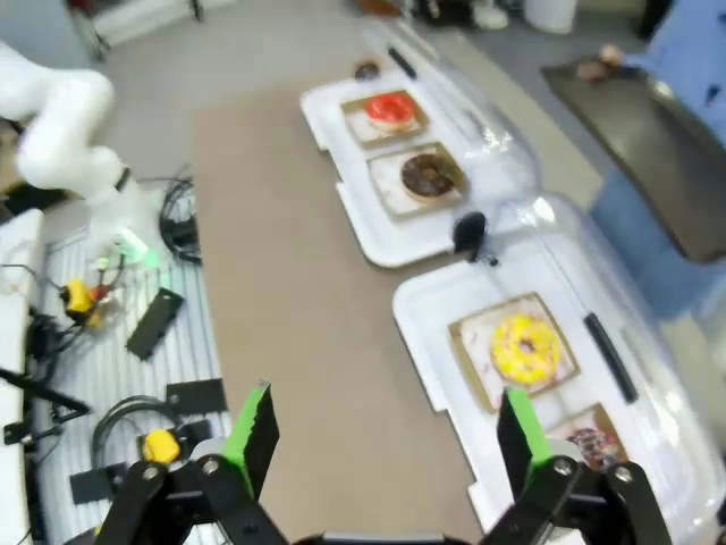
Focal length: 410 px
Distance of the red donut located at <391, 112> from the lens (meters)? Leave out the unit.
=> 0.733
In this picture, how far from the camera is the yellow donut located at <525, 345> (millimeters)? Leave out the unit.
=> 501
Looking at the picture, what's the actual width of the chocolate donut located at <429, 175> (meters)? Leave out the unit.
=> 0.094
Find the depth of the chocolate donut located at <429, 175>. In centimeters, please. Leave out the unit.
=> 65.5
